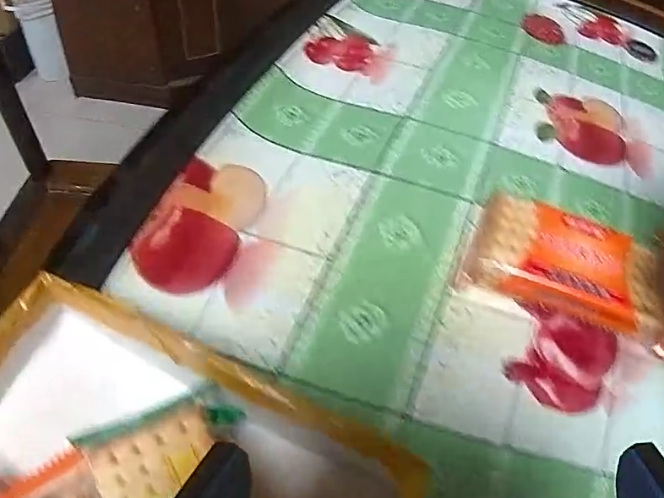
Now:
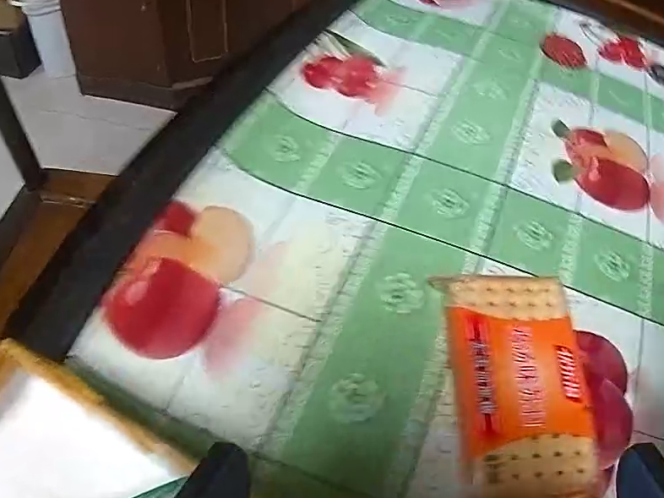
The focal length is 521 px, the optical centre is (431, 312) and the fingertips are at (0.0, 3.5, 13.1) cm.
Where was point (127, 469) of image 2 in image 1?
[155, 387]
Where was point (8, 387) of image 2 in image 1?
[42, 321]
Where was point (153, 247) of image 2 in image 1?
[176, 197]
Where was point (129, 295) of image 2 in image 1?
[154, 240]
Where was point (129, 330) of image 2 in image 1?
[154, 270]
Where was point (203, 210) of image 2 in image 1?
[219, 167]
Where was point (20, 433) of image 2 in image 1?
[53, 361]
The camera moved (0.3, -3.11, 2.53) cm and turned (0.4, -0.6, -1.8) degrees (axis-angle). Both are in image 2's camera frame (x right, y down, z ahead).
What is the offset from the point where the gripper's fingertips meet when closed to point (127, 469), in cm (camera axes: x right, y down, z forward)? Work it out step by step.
Match in image 1: (155, 387)
Lens distortion: too large to triangulate
Depth ~ 16.8 cm
Right of the camera ~ -11.6 cm
Down from the camera ~ 6.0 cm
From the fingertips = (right, down, depth) - fingertips = (-11.6, 6.0, 16.8) - (0.0, 3.5, 13.1) = (-11.6, 2.5, 3.7) cm
Between the fingers? no
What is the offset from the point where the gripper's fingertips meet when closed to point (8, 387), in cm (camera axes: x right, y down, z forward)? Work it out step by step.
Match in image 1: (42, 321)
Lens distortion: too large to triangulate
Depth ~ 15.8 cm
Right of the camera ~ -17.2 cm
Down from the camera ~ 3.1 cm
From the fingertips = (right, down, depth) - fingertips = (-17.2, 3.1, 15.8) - (0.0, 3.5, 13.1) = (-17.2, -0.4, 2.7) cm
Between the fingers? no
